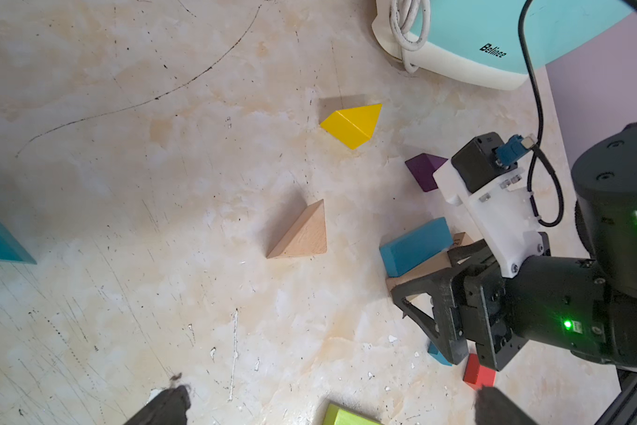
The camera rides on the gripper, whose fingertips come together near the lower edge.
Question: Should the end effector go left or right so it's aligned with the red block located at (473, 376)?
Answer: right

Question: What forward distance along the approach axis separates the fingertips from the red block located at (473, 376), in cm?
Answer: 17.3

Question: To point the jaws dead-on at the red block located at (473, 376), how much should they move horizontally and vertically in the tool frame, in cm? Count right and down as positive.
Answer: (16.1, 19.8)

